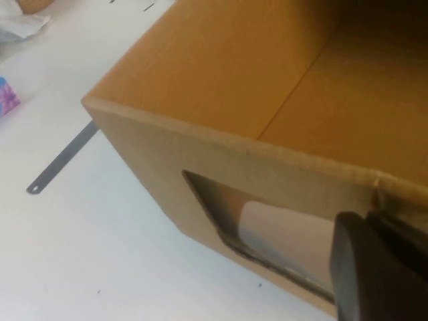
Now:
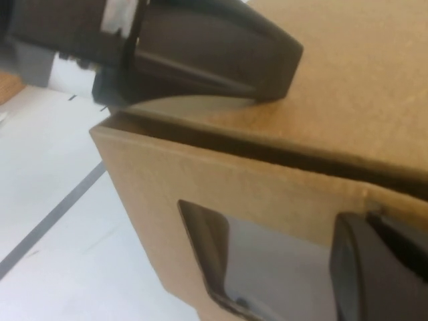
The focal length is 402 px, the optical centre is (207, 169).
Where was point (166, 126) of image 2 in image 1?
out of view
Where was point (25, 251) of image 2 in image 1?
[96, 130]
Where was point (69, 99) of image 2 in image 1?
[109, 3]
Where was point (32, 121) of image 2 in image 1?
[76, 24]
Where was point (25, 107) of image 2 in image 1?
[65, 12]
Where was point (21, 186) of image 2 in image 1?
[79, 79]
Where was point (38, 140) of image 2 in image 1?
[86, 40]
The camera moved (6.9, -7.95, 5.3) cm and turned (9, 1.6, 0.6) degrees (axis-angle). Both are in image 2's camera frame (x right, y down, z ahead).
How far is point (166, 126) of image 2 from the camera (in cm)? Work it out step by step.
In image 1: out of view, so can't triangulate
Depth by eye ≈ 18.2 cm
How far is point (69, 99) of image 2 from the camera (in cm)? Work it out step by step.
In image 1: (109, 3)
Lens distortion: small
With the camera's turn undone = (109, 3) rotated by (-9, -1.6, -0.6) degrees = (101, 73)
Parallax in x = 101 − 69 = 32 px
Pixels from centre = 101 − 207 = -106 px
Depth = (focal length × move right − pixels from centre × move ahead) / parallax = (402 × 6.9 − (-106) × 5.3) / 32 = (2773.8 − (-561.8)) / 32 = 3335.6 / 32 = 104.2 cm
